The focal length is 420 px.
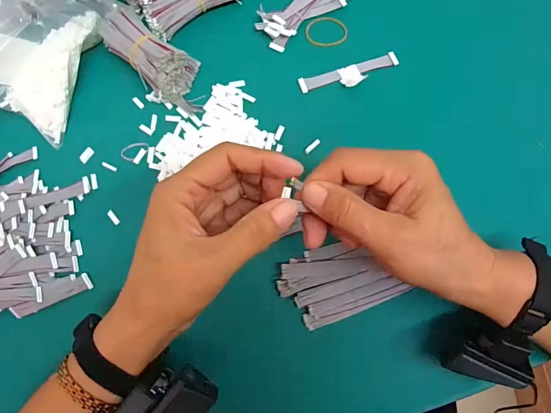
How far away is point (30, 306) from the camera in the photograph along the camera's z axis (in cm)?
30.6

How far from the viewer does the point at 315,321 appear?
290 millimetres

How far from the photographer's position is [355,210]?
0.706 feet

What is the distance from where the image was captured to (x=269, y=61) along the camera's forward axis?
347 millimetres

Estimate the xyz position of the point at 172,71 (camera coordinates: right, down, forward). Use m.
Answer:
(-0.084, -0.110, 0.320)

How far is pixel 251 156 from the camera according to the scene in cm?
23.0

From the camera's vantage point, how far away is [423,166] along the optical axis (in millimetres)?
215

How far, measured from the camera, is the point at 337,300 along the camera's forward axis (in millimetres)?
290

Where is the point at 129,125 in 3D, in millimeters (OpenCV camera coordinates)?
(-129, -70, 344)

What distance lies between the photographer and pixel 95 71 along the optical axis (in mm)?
359

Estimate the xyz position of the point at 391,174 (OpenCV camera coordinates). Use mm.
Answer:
(63, -17, 218)

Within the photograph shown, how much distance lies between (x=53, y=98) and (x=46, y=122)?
0.025 meters

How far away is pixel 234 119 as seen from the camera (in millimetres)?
335
